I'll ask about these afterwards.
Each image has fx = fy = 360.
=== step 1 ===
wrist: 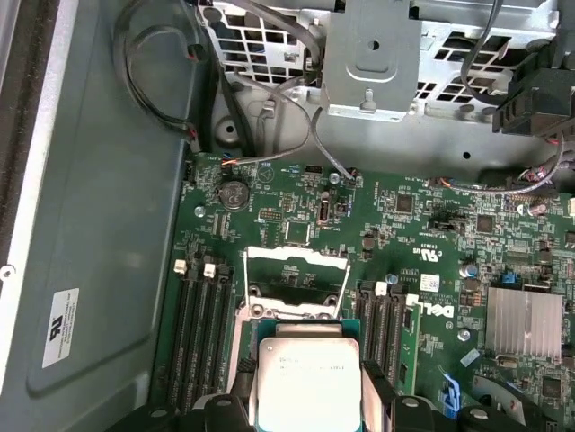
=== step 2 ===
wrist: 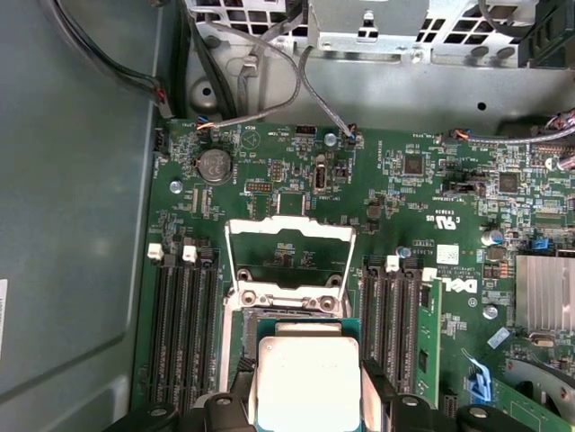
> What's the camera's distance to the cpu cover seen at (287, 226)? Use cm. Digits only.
16.6
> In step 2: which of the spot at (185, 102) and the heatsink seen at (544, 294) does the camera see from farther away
spot at (185, 102)
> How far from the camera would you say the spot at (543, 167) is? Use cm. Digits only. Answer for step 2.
21.5
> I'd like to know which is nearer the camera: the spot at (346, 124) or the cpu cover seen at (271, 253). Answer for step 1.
cpu cover seen at (271, 253)
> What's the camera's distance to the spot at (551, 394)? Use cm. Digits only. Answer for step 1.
23.7
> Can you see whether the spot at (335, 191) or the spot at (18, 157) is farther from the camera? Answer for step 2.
spot at (335, 191)
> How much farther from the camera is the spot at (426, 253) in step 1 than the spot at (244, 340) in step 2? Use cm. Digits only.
4.4
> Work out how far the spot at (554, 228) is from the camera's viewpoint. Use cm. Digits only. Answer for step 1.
24.9
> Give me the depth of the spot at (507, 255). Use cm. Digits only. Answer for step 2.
21.2
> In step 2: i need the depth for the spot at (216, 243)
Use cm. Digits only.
21.9
